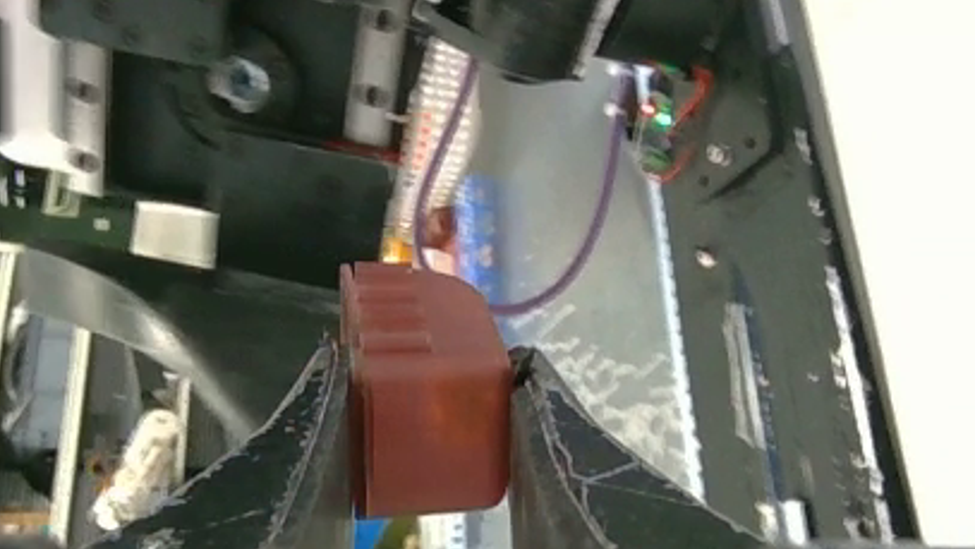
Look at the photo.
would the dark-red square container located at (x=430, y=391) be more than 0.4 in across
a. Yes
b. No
a
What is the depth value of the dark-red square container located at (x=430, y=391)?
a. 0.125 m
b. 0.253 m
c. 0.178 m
a
